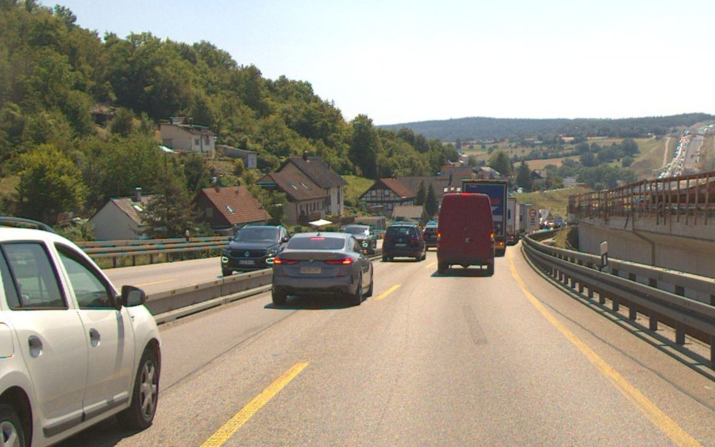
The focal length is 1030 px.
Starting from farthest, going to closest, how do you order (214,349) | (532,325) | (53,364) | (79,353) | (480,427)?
(532,325), (214,349), (480,427), (79,353), (53,364)

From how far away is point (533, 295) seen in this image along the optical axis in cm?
2412

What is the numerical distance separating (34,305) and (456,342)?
8649 millimetres

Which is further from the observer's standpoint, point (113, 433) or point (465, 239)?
point (465, 239)

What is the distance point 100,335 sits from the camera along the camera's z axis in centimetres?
695

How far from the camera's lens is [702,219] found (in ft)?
122

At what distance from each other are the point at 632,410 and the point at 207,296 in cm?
1239

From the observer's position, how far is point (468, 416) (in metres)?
8.45

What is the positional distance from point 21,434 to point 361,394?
440 cm

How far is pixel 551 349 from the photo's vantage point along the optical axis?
13.2 m

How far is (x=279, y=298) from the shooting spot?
2066 cm

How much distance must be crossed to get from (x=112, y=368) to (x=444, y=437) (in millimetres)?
2417

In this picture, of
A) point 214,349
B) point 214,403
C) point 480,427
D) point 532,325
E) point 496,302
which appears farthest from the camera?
point 496,302

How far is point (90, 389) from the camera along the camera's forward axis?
6801 millimetres

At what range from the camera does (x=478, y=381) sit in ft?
34.1

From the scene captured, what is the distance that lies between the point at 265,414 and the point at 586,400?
2910 millimetres

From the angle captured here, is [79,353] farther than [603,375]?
No

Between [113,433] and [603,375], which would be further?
[603,375]

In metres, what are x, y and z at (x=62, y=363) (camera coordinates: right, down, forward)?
(-1.73, 0.79, 6.27)

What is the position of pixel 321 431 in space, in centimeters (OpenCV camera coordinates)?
(-27, 152, 793)

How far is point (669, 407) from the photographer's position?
881cm

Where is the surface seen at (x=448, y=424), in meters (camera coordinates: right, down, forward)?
(0.72, 1.53, 8.17)

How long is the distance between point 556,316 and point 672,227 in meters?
25.9
